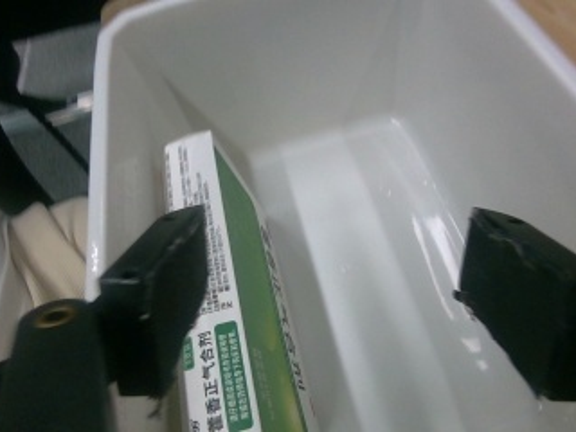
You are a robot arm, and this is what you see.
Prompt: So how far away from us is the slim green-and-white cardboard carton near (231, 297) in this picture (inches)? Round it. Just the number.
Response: 6

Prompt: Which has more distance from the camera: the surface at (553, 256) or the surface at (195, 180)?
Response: surface at (195, 180)

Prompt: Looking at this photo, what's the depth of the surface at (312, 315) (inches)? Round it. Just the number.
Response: 9

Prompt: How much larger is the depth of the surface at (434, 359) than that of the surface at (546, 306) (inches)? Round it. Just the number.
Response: 6

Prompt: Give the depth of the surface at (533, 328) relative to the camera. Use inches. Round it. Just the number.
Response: 3

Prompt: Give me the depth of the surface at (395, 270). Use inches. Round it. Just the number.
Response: 9

